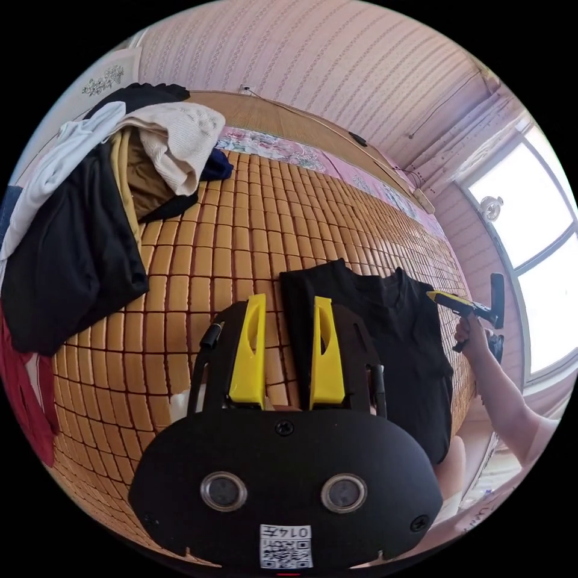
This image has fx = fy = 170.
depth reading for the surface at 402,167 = 54 inches
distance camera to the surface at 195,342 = 7 inches
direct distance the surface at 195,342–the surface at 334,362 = 6 inches
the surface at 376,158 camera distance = 36 inches
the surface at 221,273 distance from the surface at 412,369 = 16 inches
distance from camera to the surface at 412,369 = 11 inches
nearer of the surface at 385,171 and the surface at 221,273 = the surface at 221,273
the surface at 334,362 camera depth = 3 inches
